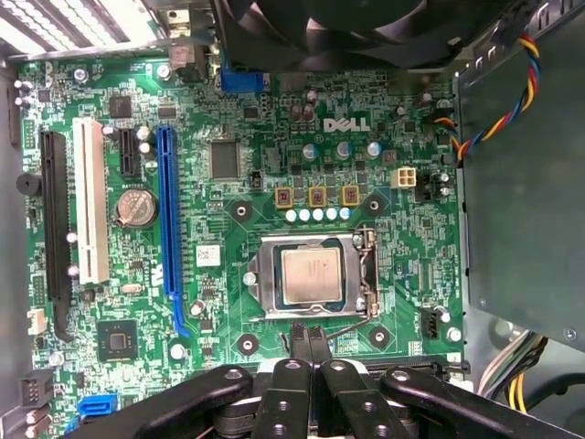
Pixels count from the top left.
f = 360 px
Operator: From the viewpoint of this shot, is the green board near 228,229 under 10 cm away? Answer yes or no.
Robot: no
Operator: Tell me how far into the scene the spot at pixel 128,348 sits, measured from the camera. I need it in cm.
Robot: 20.1 cm
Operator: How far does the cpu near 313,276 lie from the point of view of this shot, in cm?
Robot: 20.0 cm
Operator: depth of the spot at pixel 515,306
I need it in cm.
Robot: 17.7 cm
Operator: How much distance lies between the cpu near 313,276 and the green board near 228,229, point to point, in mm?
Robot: 54 mm
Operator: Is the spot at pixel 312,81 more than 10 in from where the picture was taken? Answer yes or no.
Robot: no
